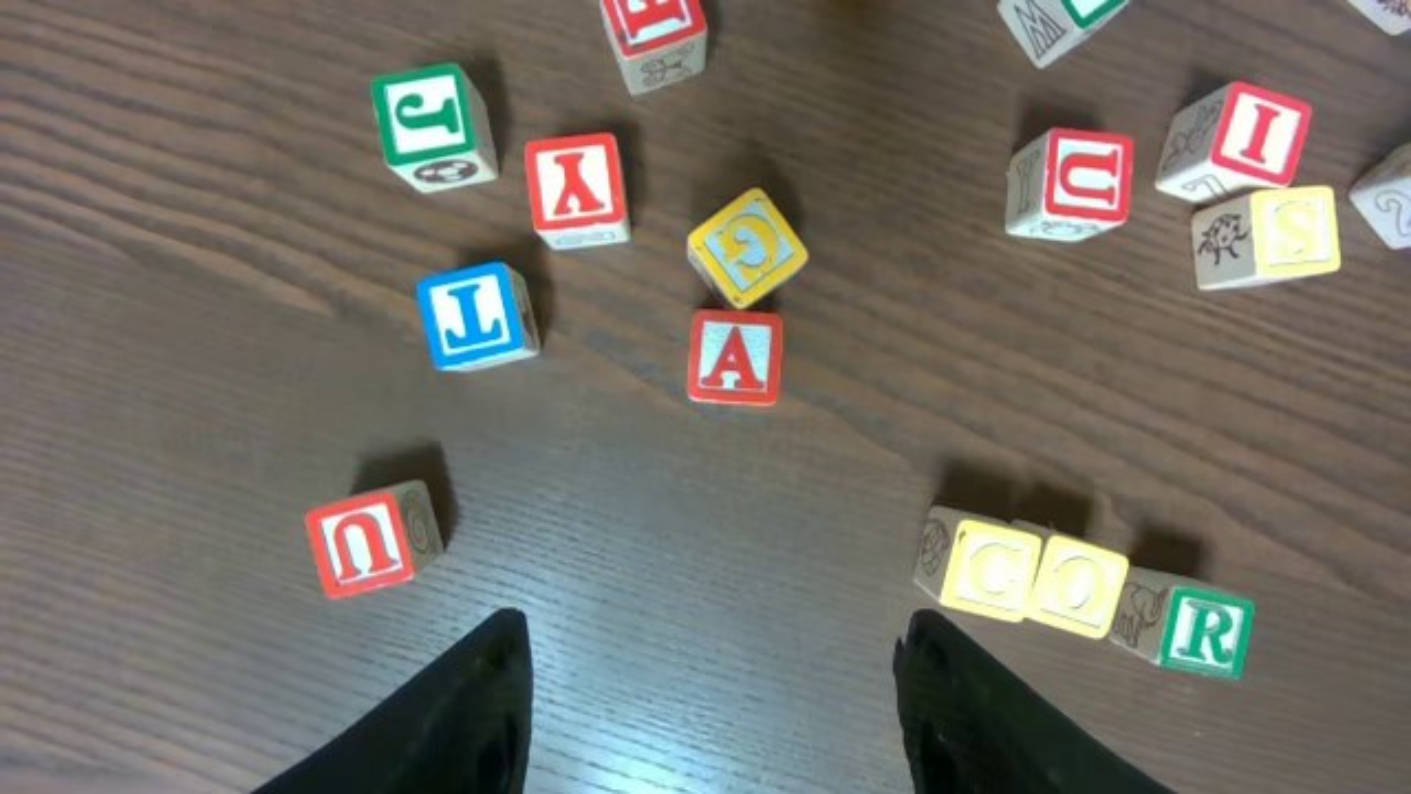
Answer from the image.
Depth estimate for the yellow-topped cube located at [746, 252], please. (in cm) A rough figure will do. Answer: 24 cm
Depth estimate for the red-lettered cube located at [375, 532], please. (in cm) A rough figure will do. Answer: 23 cm
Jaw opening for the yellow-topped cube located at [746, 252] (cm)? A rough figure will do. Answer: 3 cm
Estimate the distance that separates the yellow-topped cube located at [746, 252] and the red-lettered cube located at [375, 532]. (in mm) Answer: 151 mm
